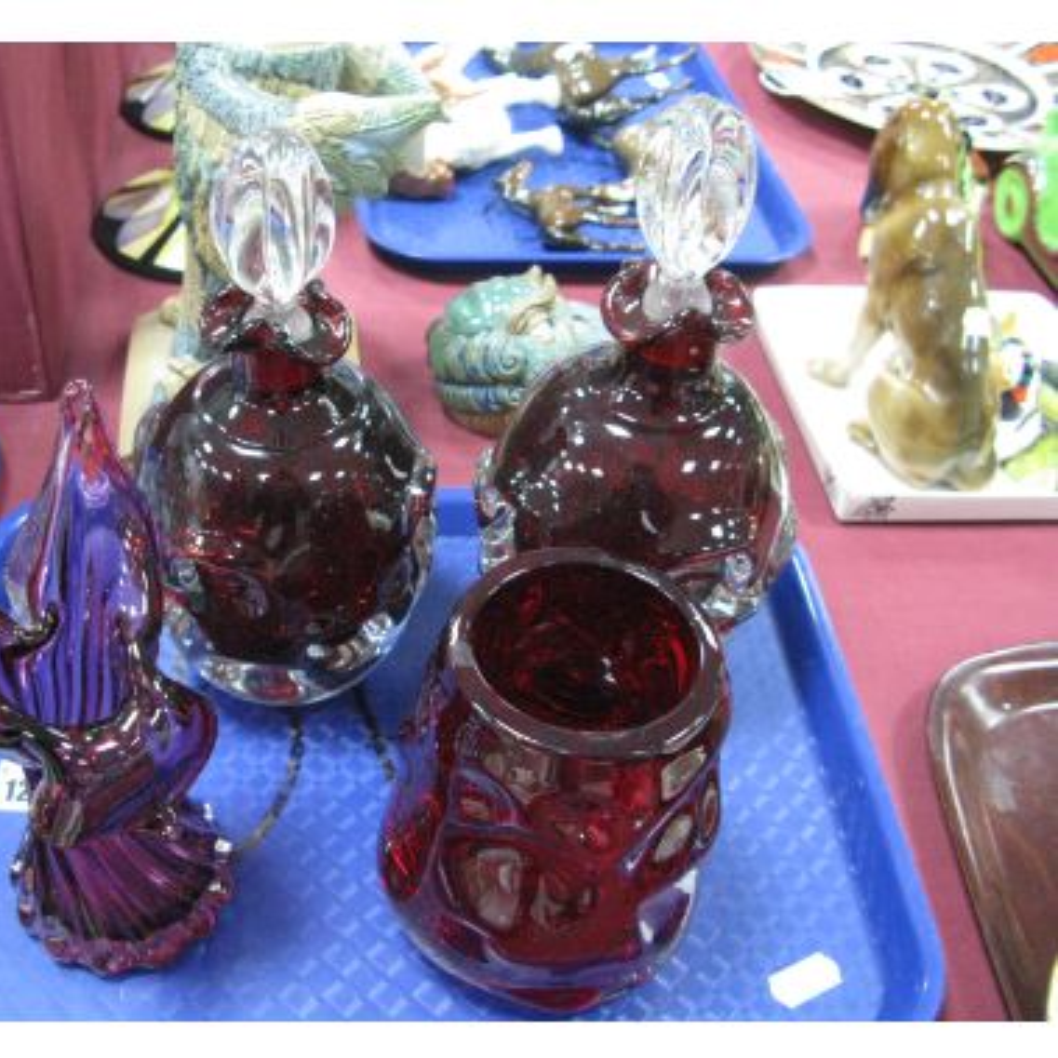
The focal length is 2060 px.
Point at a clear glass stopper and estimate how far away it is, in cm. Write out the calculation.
Pixel: (693, 196)
Edges: (668, 316), (710, 96)
Size in the image = √((710 − 668)² + (316 − 96)²) = 224 px
Physical size ≈ 8.1 cm
Distance = focal length × physical size ÷ size in the image = 2060 × 8.1 ÷ 224 = 74.5 cm
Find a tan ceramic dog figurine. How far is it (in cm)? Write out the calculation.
Pixel: (925, 308)
Edges: (914, 101), (933, 484)
Size in the image = √((933 − 914)² + (484 − 101)²) = 383 px
Physical size ≈ 18.5 cm
Distance = focal length × physical size ÷ size in the image = 2060 × 18.5 ÷ 383 = 99.5 cm
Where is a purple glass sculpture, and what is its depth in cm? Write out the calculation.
Pixel: (71, 707)
Edges: (65, 395), (154, 964)
Size in the image = √((154 − 65)² + (964 − 395)²) = 576 px
Physical size ≈ 19.3 cm
Distance = focal length × physical size ÷ size in the image = 2060 × 19.3 ÷ 576 = 69.0 cm
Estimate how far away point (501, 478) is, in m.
0.817
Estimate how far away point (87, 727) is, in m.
0.692
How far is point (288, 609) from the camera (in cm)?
78.6
